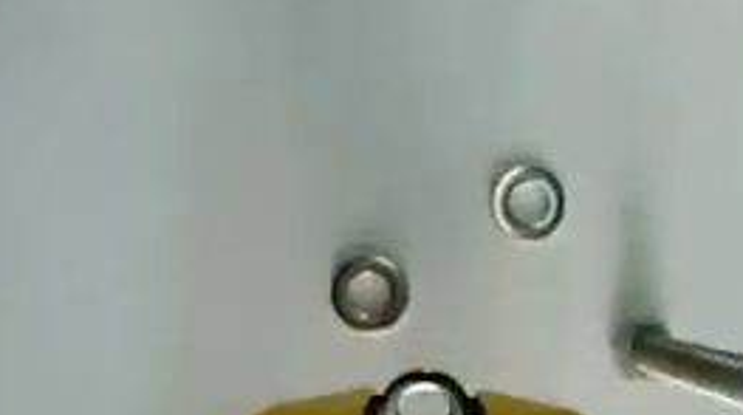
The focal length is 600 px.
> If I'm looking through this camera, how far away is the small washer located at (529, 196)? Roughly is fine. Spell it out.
Fifteen centimetres
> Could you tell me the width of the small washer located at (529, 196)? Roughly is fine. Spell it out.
Two centimetres
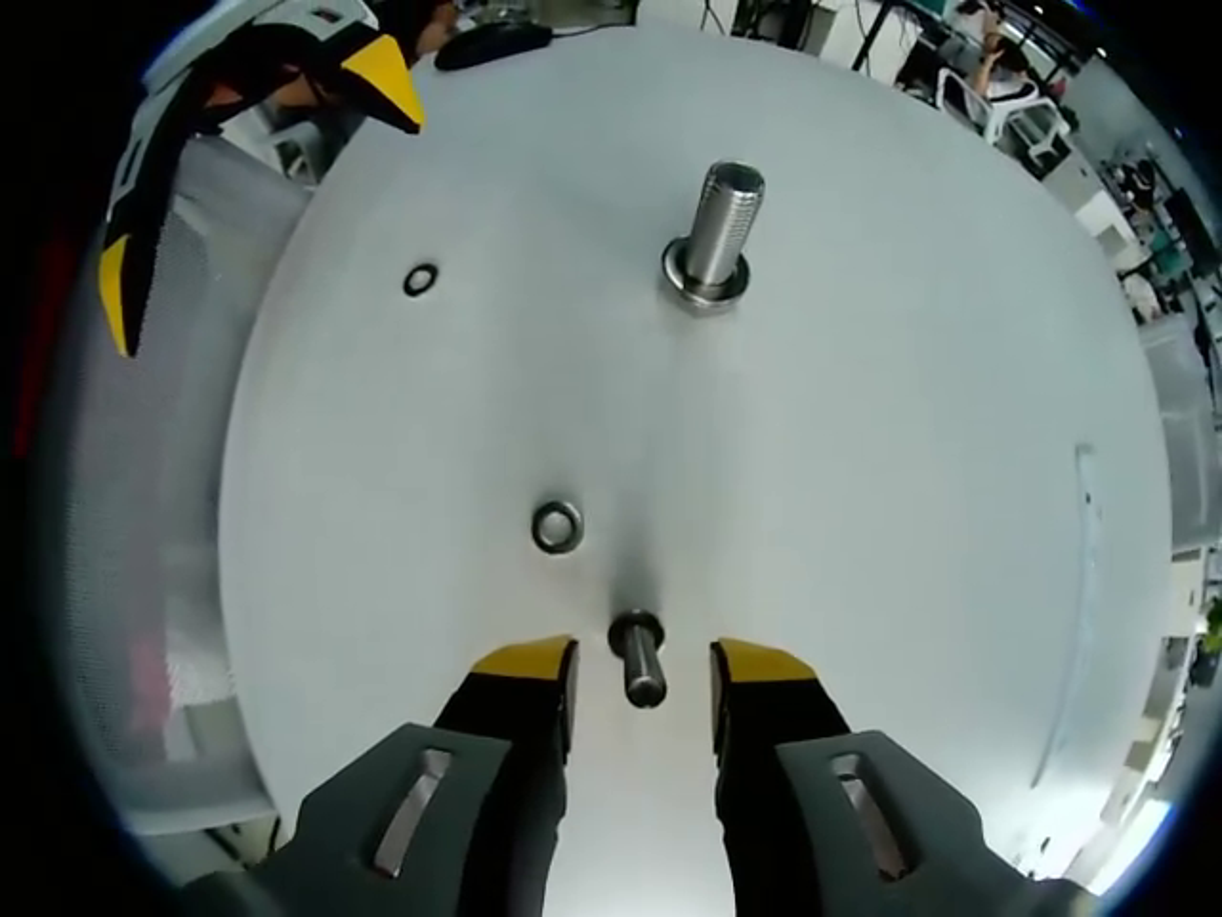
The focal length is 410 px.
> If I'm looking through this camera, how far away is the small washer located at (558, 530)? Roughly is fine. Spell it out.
Fourteen centimetres
